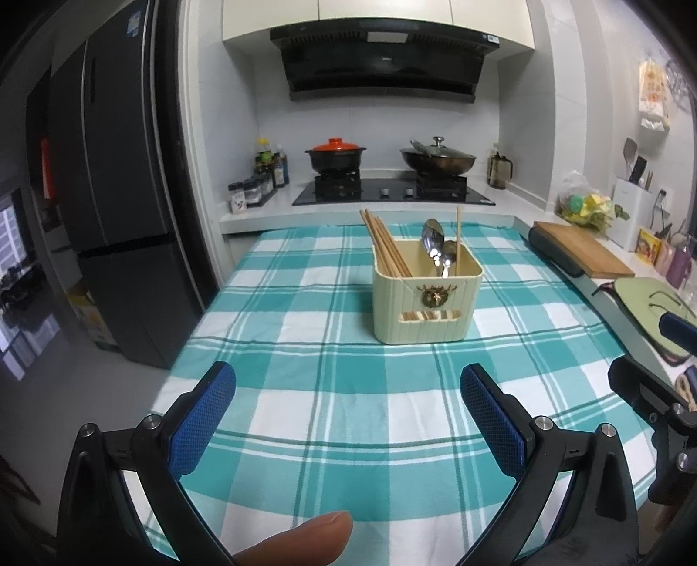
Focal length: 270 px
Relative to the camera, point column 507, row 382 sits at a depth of 325 millimeters.
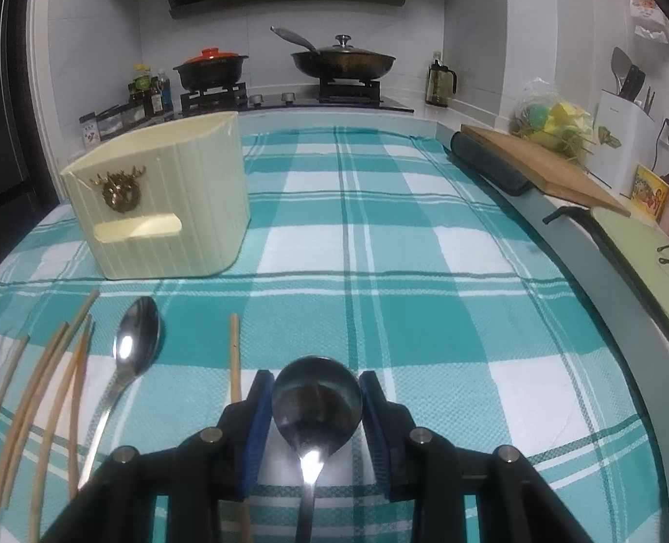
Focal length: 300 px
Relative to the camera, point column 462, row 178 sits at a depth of 466 millimeters.
